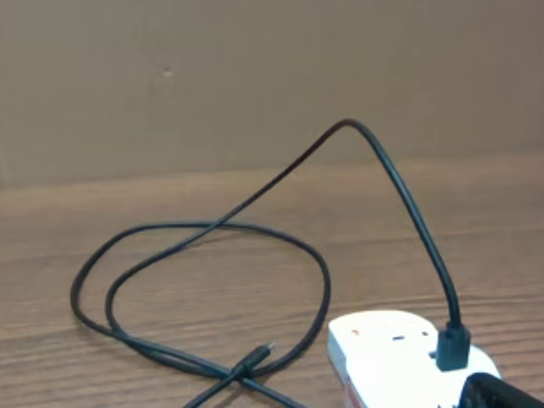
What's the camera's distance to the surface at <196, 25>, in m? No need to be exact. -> 0.57 meters
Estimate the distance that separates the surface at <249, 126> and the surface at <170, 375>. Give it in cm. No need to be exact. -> 33 centimeters
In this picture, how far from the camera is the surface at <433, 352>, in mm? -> 295 millimeters
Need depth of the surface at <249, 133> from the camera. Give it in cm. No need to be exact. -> 63 centimeters
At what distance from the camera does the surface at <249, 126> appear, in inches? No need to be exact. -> 25 inches
